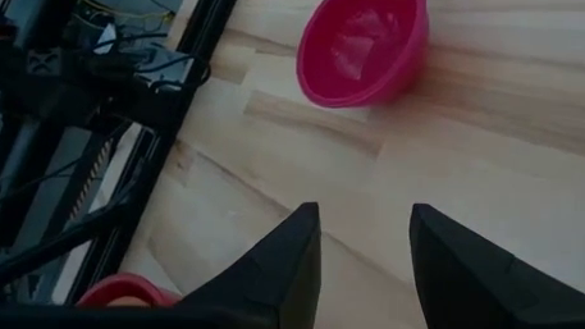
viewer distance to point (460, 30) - 29.0 centimetres
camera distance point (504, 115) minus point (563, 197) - 3.6 centimetres
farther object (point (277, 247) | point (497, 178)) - Point (497, 178)
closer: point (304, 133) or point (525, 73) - Point (525, 73)
